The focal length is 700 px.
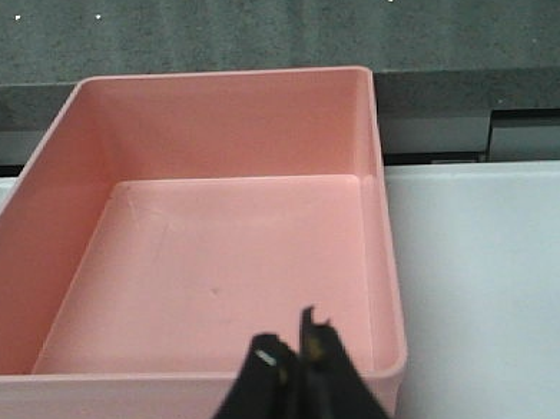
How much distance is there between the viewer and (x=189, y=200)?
60.2cm

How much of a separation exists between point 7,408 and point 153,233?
24.0 centimetres

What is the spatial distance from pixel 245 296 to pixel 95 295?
0.361 ft

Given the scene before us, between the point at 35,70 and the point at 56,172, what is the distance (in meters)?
0.15

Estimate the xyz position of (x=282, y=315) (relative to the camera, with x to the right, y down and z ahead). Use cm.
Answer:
(0.2, 7.3, 48.6)

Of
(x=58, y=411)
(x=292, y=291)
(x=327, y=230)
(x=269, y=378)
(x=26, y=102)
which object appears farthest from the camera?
(x=26, y=102)

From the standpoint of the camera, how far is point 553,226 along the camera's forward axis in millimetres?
551

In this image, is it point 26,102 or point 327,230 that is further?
point 26,102

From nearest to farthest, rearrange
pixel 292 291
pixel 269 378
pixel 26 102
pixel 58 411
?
pixel 269 378 → pixel 58 411 → pixel 292 291 → pixel 26 102

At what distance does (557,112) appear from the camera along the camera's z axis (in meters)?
0.62

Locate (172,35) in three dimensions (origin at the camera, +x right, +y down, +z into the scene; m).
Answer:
(-0.103, -0.168, 0.675)

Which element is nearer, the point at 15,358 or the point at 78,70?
the point at 15,358

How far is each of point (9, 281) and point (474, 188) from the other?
0.37 meters

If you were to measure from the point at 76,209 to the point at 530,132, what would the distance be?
390mm

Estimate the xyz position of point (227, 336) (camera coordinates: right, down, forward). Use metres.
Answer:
(-0.035, 0.085, 0.473)

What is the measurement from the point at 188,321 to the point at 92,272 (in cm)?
9.7

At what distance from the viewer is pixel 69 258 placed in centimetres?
52.5

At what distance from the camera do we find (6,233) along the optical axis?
43.7cm

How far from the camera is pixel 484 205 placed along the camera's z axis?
1.898 ft

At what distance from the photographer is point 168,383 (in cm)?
32.4

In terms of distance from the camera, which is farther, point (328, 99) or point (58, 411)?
point (328, 99)

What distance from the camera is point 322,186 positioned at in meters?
0.61

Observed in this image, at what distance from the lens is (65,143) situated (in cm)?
53.2
